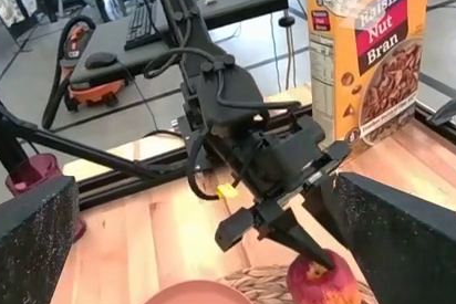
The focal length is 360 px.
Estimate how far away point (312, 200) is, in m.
0.395
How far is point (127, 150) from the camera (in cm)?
84.7
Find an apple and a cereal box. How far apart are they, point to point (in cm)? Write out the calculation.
Apple: at (324, 284), depth ≈ 36.7 cm
Cereal box: at (370, 41), depth ≈ 52.4 cm
Offset across the image ≈ 31.8 cm
Depth offset = 52.4 - 36.7 = 15.7 cm
Total distance = sqrt(offset across the image^2 + depth offset^2) = sqrt(31.8^2 + 15.7^2) = 35.5 cm
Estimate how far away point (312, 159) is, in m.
0.352
